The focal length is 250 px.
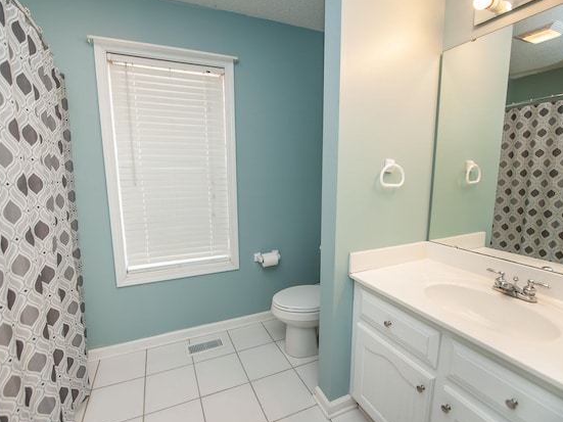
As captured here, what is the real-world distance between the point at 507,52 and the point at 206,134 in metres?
1.79

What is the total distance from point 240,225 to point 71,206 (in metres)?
1.17

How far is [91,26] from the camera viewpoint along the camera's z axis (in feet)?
4.90

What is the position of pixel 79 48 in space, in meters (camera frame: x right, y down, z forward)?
(-1.29, -1.04, 1.48)

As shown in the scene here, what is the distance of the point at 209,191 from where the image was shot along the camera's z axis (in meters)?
1.95

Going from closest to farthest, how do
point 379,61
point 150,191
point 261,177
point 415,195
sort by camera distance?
point 379,61 < point 415,195 < point 150,191 < point 261,177

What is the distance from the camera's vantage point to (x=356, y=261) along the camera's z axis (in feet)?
4.34

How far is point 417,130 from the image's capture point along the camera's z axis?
1437 millimetres

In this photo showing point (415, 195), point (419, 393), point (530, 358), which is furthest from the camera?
point (415, 195)

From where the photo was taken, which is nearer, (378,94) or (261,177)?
(378,94)

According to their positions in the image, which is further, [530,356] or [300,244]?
[300,244]

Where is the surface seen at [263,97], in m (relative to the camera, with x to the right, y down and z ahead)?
(-0.16, -0.93, 2.02)

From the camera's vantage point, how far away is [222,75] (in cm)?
187

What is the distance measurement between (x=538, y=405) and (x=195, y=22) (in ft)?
8.24

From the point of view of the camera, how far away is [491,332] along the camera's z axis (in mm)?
851

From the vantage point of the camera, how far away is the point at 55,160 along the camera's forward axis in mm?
1238

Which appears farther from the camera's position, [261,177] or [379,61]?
[261,177]

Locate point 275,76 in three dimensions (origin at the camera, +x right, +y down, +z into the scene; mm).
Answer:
(-61, -1119, 2042)

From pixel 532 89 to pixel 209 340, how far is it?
2.49 metres

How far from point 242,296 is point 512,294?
5.71ft

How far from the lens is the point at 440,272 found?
138 centimetres

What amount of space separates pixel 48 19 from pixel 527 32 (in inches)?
101

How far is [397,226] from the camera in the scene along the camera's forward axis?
4.79 ft
